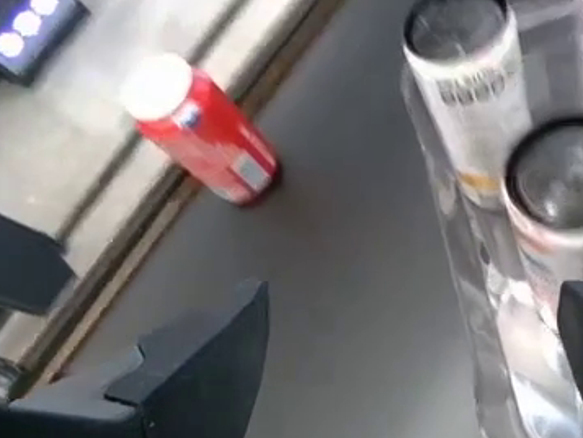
To place the silver-grey can at pixel [580, 195] at the silver can at pixel [461, 26], which direction across the image would it travel, left or right?
A: right B: left
B
With the gripper camera view in mind, would the red can at pixel [188, 118] be narrower than 0.033 meters?
A: No B: Yes
A
If the robot picked up the red can at pixel [188, 118], which horizontal direction would it need to carry it to reach the silver can at pixel [461, 26]?
A: right B: left
A
Should the red can at pixel [188, 118] go down or up in the frame in order to reach the silver can at pixel [461, 26]?
A: down B: up
B
The silver-grey can at pixel [580, 195] stays put; to reach it, must the red can at pixel [188, 118] move farther from the camera or closer to it?
A: farther B: closer
B
